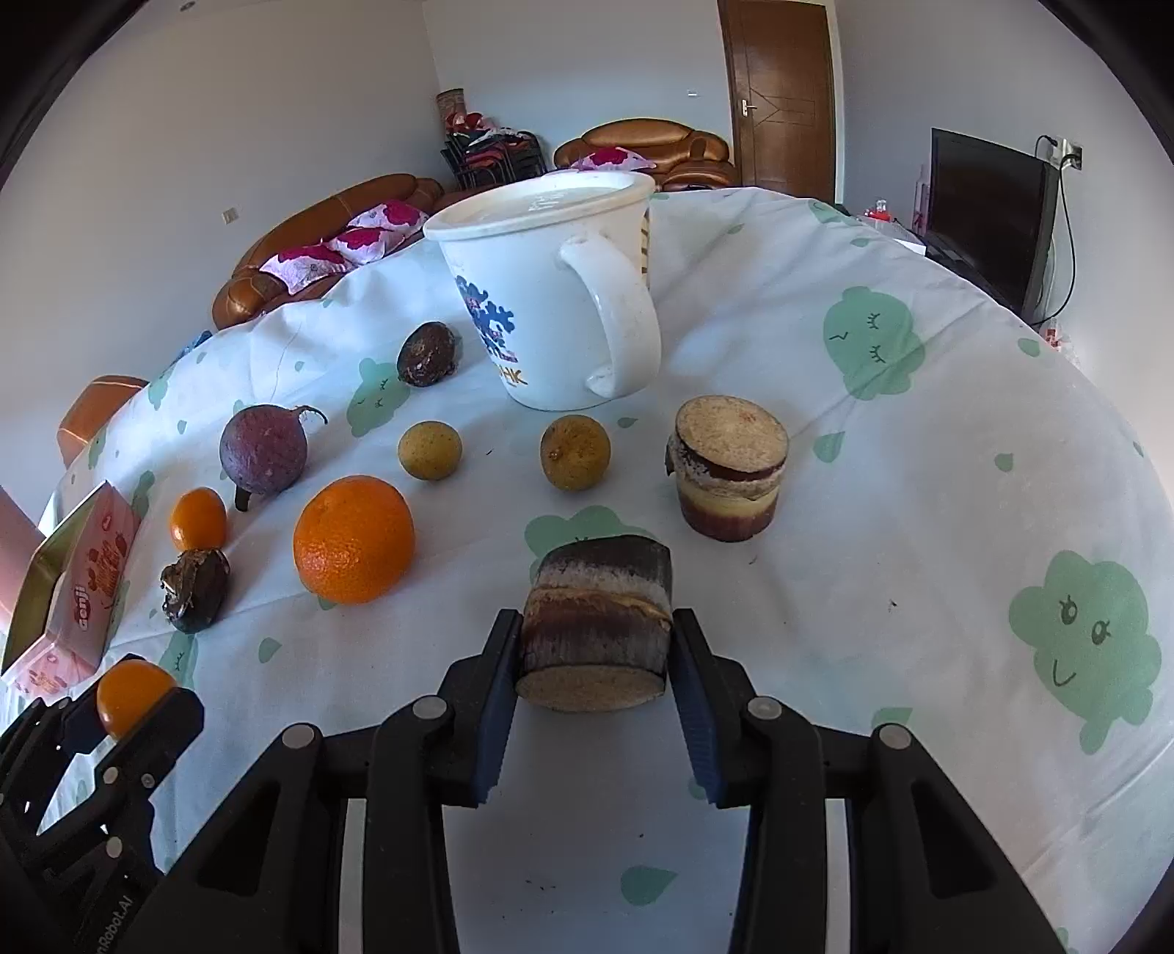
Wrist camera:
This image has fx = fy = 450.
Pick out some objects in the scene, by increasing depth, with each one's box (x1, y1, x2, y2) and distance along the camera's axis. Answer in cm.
- orange: [293, 476, 415, 604]; 13.3 cm
- white mug: [424, 171, 661, 411]; 14.9 cm
- small yellow fruit: [540, 415, 610, 492]; 15.9 cm
- small yellow fruit: [398, 421, 462, 481]; 17.8 cm
- dark brown round fruit: [397, 321, 458, 387]; 22.8 cm
- brown leather sofa: [211, 173, 483, 329]; 168.4 cm
- pink floral pillow: [259, 244, 356, 294]; 171.4 cm
- pink floral pillow: [326, 227, 408, 266]; 197.3 cm
- pink floral pillow: [348, 200, 428, 236]; 228.3 cm
- pink floral pillow: [569, 146, 656, 171]; 252.5 cm
- brown leather sofa: [554, 118, 740, 191]; 253.6 cm

